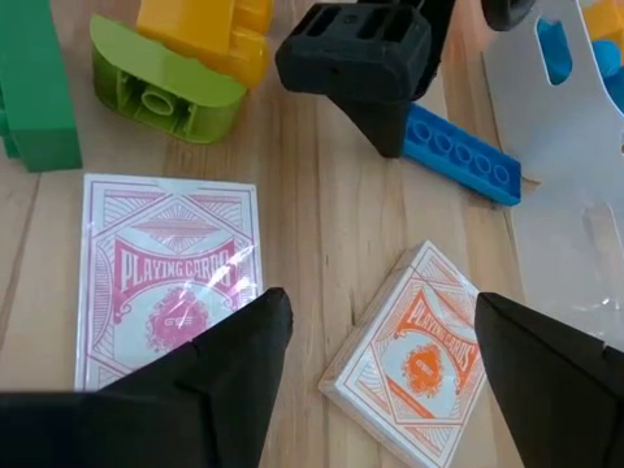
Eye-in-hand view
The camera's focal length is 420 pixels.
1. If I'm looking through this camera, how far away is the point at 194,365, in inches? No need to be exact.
3
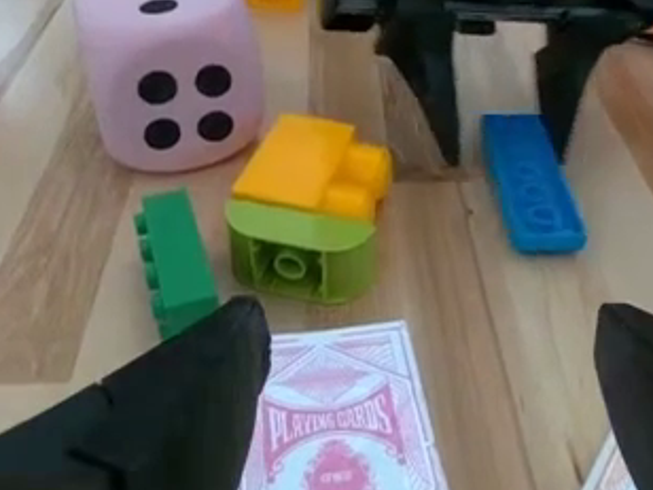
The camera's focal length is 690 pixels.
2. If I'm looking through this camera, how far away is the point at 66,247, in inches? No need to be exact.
12
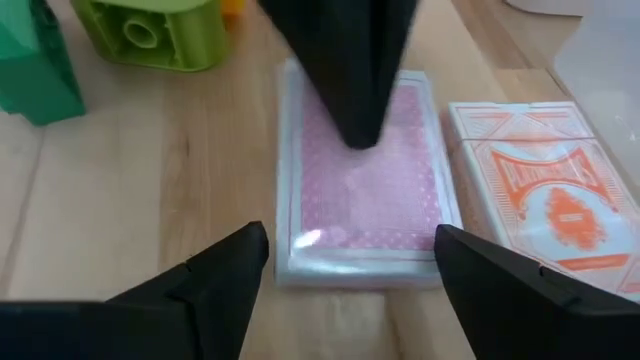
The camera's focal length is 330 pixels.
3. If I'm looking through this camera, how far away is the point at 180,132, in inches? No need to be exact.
5
